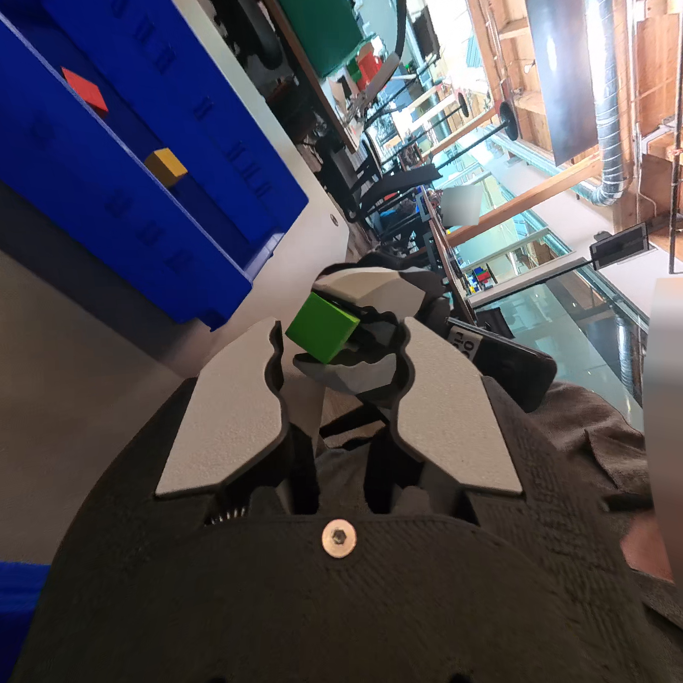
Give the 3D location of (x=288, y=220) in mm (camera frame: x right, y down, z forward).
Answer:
(-71, -160, 380)

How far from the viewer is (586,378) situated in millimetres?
3831

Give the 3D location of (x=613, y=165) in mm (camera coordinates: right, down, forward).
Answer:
(2981, -1926, 3137)

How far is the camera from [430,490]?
2.62 inches

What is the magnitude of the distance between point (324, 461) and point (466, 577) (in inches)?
16.68

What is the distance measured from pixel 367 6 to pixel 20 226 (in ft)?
15.766

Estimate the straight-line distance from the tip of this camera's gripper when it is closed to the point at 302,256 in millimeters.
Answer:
407

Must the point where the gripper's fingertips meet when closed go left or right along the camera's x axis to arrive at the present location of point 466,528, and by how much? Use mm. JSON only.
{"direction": "right", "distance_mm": 23}

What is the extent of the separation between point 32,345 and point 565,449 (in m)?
0.489

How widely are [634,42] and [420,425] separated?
4.491 metres

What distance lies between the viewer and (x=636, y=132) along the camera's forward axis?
117.29 inches

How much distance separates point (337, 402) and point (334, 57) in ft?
5.743

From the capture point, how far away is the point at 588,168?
3472 mm

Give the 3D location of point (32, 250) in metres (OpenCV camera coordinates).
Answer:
(-0.207, -0.061, 0.192)

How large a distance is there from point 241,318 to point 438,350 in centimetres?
27.4

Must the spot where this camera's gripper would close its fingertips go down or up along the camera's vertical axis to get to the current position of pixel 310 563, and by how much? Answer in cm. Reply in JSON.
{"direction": "down", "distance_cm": 4.6}

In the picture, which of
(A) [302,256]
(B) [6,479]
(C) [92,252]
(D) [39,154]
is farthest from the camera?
(A) [302,256]

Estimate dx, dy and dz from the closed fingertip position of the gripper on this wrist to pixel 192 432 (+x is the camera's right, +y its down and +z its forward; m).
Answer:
(-0.037, 0.033, -0.071)

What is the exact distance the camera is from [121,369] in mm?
210

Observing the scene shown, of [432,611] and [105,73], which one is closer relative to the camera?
[432,611]

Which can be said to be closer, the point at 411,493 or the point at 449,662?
the point at 449,662

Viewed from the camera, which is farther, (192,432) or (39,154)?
(39,154)

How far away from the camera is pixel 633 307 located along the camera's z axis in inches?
134.56

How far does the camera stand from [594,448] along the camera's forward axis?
32.5cm

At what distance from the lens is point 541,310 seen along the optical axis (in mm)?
4274

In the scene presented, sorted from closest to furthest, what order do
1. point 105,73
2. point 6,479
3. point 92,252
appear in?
1. point 6,479
2. point 92,252
3. point 105,73

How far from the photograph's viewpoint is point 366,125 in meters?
2.624
